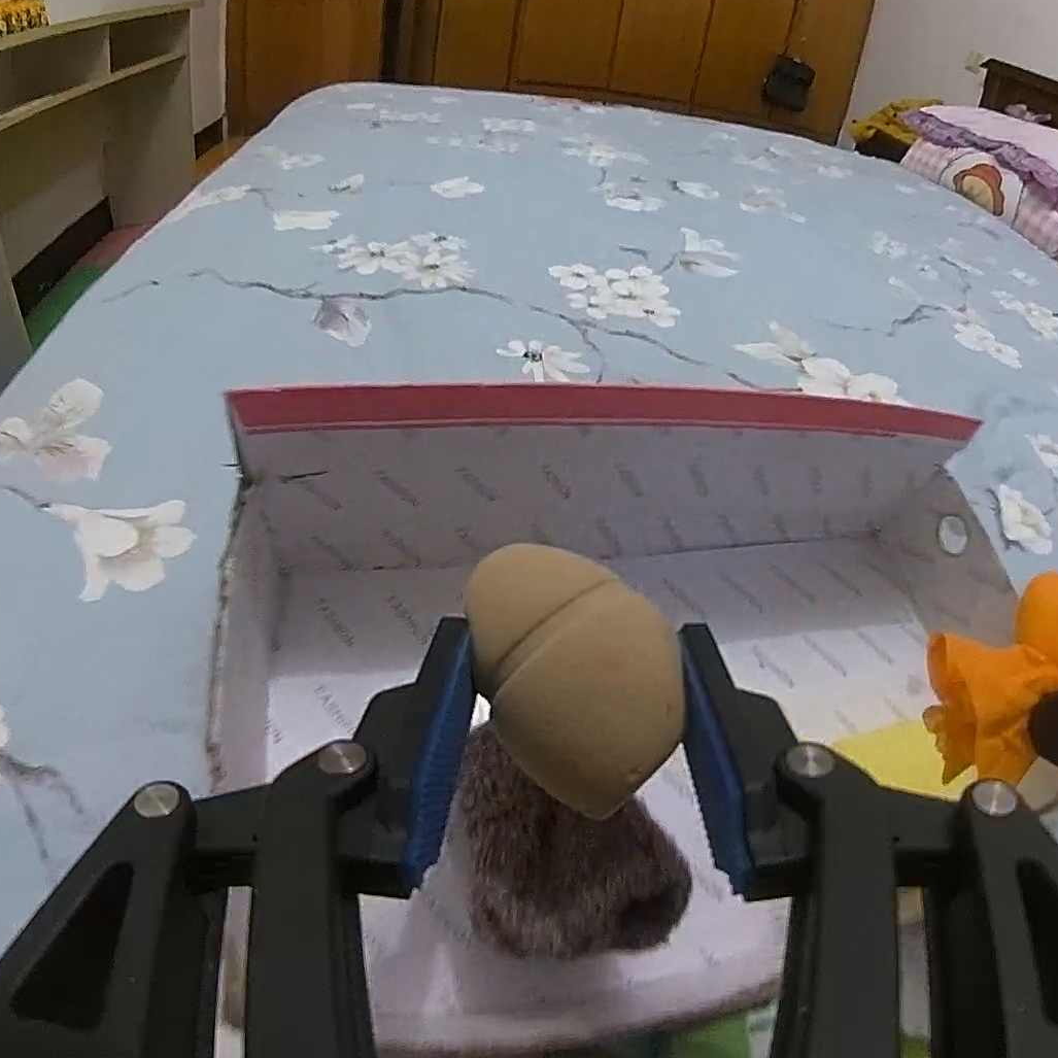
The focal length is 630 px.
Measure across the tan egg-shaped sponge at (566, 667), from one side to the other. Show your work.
Physical size ≈ 3.6 cm
Edges: (499, 739), (636, 593)
Size in the image = √((636 − 499)² + (739 − 593)²) = 200 px
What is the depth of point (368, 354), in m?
0.340
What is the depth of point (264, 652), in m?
0.188
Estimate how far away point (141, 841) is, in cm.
5.7
